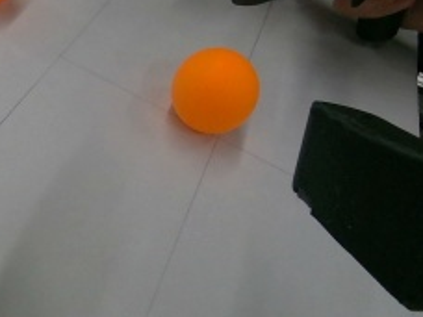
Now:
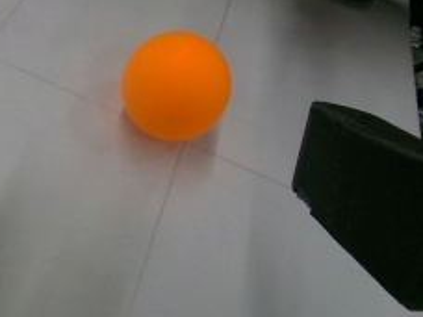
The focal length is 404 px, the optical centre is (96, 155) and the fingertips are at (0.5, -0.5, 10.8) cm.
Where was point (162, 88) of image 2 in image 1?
[204, 89]
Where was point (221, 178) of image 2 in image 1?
[247, 168]
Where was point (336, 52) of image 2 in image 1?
[352, 81]
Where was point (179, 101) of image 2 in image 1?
[217, 99]
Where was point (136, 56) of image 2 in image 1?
[184, 65]
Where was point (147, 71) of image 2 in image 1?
[192, 77]
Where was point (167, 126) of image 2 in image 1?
[205, 121]
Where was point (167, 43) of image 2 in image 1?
[211, 55]
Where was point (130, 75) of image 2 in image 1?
[178, 80]
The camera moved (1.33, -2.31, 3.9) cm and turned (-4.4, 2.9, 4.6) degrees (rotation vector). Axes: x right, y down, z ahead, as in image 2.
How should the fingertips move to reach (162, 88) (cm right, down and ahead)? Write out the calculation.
In image 1: (204, 89)
Lens distortion: small
With the camera's turn undone = (204, 89) rotated by (4.4, -2.9, -4.6) degrees = (177, 50)
Disparity in y = 50 - 88 = -38 px
Pixels from centre = 50 - 155 = -105 px
Depth = (focal length × move down - pixels from centre × move ahead) / disparity = (404 × (-2.31) - (-105) × 3.9) / (-38) = (-933.24 - (-409.5)) / (-38) = -523.74 / (-38) = 13.8 cm
Right of the camera = (x - centre x) × depth / focal length = (162 - 96) × 13.8 / 404 = 2.3 cm
Down from the camera = (y - centre y) × depth / focal length = (88 - 155) × 13.8 / 404 = -2.3 cm
Offset = (right, down, depth) - fingertips = (2.3, -2.3, 13.8) - (0.5, -0.5, 10.8) = (1.8, -1.8, 3.0) cm
Between the fingers? no
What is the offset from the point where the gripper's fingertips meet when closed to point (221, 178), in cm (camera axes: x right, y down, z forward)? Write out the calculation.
In image 1: (247, 168)
Lens distortion: small
With the camera's turn undone = (247, 168) rotated by (4.4, -2.9, -4.6) degrees = (224, 126)
Disparity in y = 126 - 178 = -52 px
Pixels from centre = 126 - 155 = -29 px
Depth = (focal length × move down - pixels from centre × move ahead) / disparity = (404 × (-2.31) - (-29) × 3.9) / (-52) = (-933.24 - (-113.1)) / (-52) = -820.14 / (-52) = 15.8 cm
Right of the camera = (x - centre x) × depth / focal length = (221 - 96) × 15.8 / 404 = 4.9 cm
Down from the camera = (y - centre y) × depth / focal length = (178 - 155) × 15.8 / 404 = 0.9 cm
Offset = (right, down, depth) - fingertips = (4.9, 0.9, 15.8) - (0.5, -0.5, 10.8) = (4.4, 1.4, 5.0) cm
Between the fingers? no
